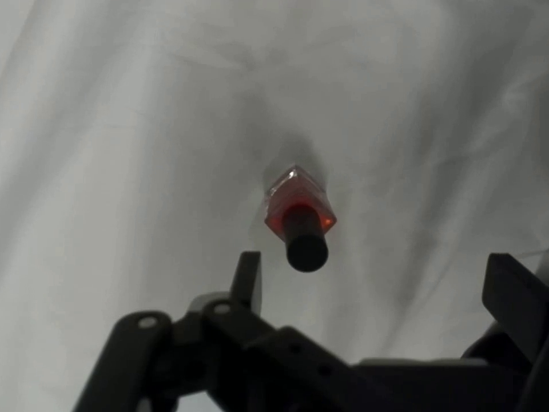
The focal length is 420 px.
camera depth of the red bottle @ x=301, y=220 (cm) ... 18.1
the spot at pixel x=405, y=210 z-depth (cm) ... 24.3
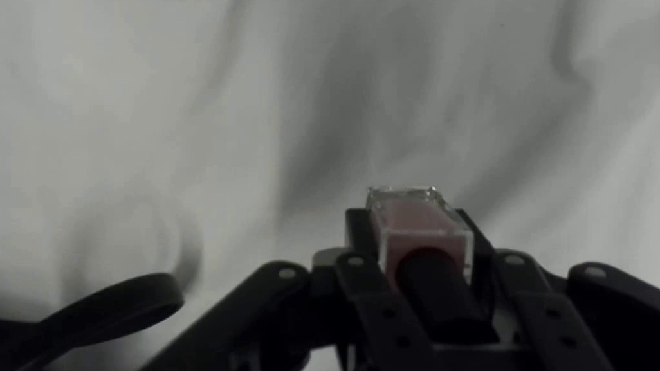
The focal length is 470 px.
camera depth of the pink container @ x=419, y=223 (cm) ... 14.7
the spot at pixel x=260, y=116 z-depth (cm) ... 22.5
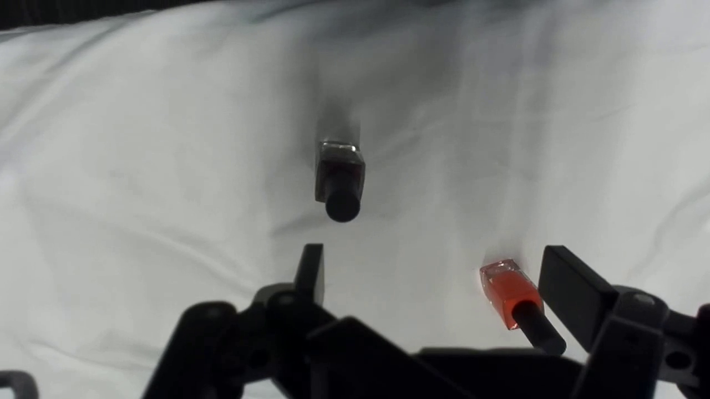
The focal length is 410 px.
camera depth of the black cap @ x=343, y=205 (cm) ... 20.1
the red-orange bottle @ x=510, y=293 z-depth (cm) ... 27.6
